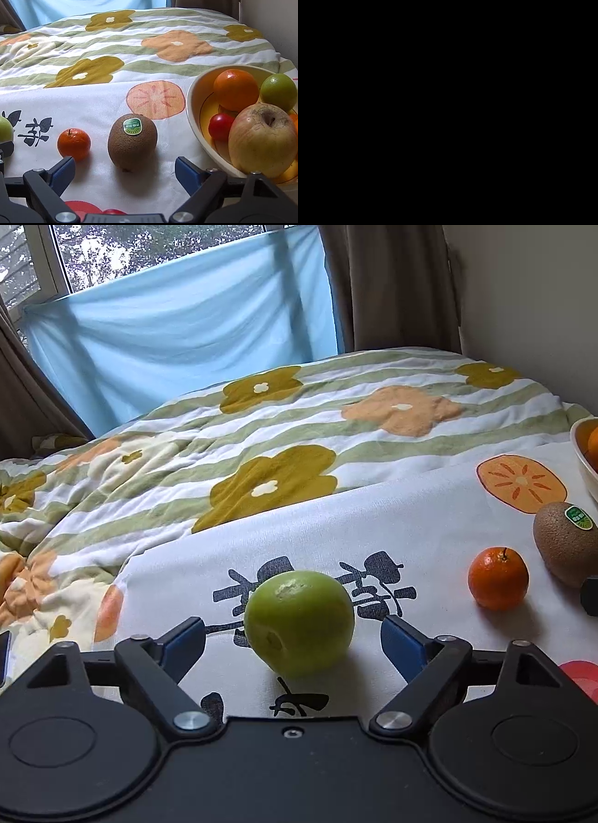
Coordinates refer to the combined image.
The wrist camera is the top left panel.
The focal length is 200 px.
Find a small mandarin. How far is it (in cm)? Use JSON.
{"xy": [73, 143], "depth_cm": 20.3}
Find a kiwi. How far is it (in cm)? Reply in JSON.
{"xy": [132, 141], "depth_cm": 18.5}
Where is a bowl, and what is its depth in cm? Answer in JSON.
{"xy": [194, 108], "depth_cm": 21.9}
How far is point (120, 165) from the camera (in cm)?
18.7
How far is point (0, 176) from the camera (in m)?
0.079
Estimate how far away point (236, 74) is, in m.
0.209
